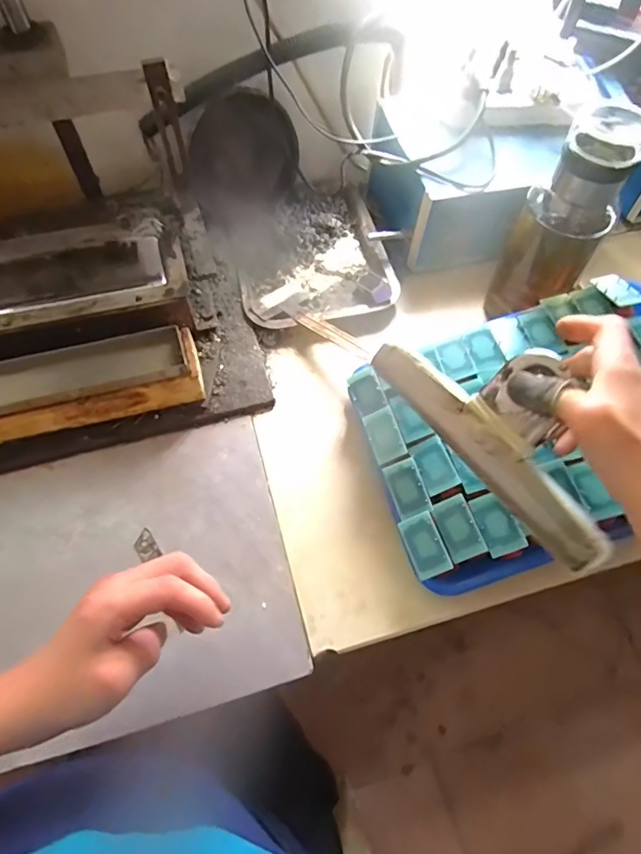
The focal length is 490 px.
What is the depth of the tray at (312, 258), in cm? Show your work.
Edge pixels: (237, 278), (398, 278)
Physical span across the view: about 20.2 cm
Span in the image = 398 - 237 = 161 px
Depth = focal length * physical span / span in the image = 490 * 20.2 / 161 = 61.5 cm
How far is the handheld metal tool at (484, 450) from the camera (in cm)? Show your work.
Edge pixels: (384, 344), (599, 568)
Physical span across the view: about 23.7 cm
Span in the image = sqrt((599 - 384)^2 + (568 - 344)^2) = 310 px
Depth = focal length * physical span / span in the image = 490 * 23.7 / 310 = 37.5 cm
